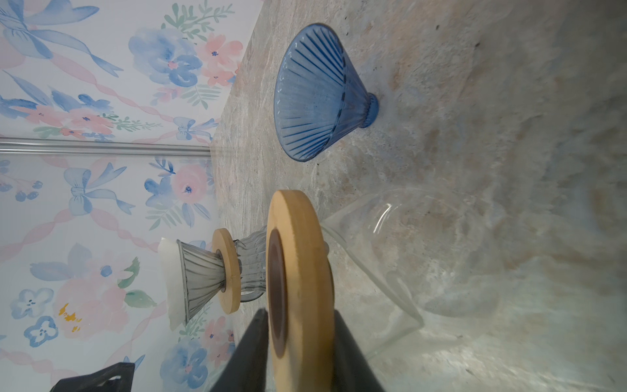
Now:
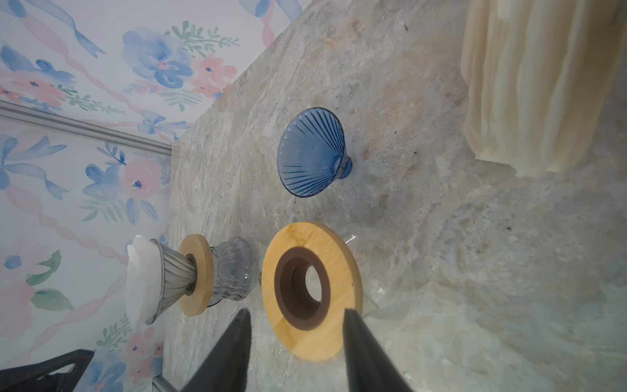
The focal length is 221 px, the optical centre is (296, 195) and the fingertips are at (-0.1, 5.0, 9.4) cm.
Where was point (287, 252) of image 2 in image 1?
[270, 236]
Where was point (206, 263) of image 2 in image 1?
[229, 258]
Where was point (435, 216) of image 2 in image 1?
[531, 142]
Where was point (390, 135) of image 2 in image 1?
[429, 36]
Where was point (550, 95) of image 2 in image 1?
out of view
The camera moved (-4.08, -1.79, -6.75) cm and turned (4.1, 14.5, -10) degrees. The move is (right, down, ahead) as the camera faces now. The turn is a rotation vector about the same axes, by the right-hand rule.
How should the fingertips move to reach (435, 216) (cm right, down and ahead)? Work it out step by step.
In image 1: (531, 142)
Lens distortion: small, but non-square pixels can throw off triangulation
Estimated depth ≈ 22.5 cm
Right of the camera = (x - centre x) * depth / focal length = (435 - 296) * 22.5 / 221 = 14.2 cm
Down from the camera = (y - centre y) * depth / focal length = (216 - 195) * 22.5 / 221 = 2.1 cm
Offset = (right, down, depth) - fingertips = (14.2, 2.1, 22.5) - (-0.1, 5.0, 9.4) = (14.3, -2.9, 13.1) cm
Would closing now pinch that exact spot? no
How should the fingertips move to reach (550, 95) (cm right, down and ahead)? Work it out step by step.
In image 1: out of view, so can't triangulate
Estimated depth ≈ 12.7 cm
Right of the camera ≈ 14.7 cm
Down from the camera ≈ -5.4 cm
Offset = (right, down, depth) - fingertips = (14.7, -5.4, 12.7) - (-0.1, 5.0, 9.4) = (14.8, -10.4, 3.3) cm
Would closing now pinch that exact spot? no
